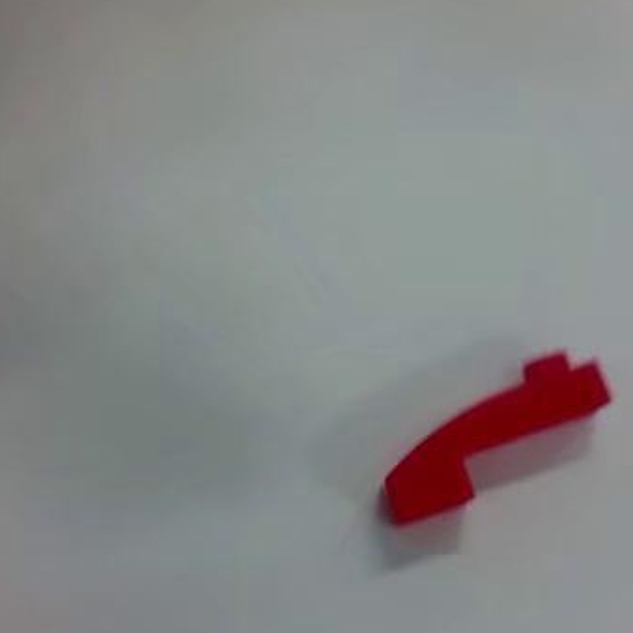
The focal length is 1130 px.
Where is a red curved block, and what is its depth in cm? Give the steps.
Position in the image: (430, 484)
Edge pixels: (389, 508), (594, 364)
Span in the image = √((594 - 389)² + (508 - 364)²) = 251 px
True span ≈ 4.8 cm
Depth = focal length × true span / span in the image = 1130 × 4.8 / 251 = 21.6 cm
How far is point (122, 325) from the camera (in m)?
0.237
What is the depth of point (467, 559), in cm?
22.7
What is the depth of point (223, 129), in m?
0.242
